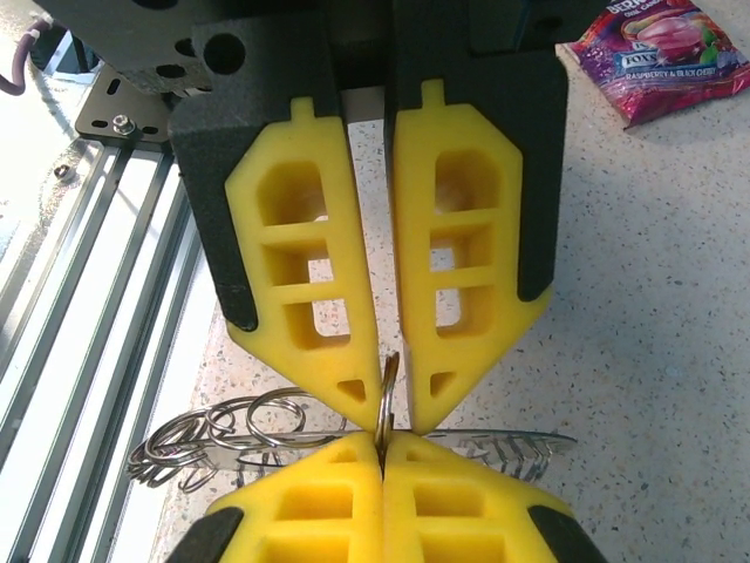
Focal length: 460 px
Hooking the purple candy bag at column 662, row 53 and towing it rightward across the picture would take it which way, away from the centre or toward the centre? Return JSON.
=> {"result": "away from the centre"}
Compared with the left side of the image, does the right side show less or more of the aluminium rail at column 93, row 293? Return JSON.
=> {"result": "less"}
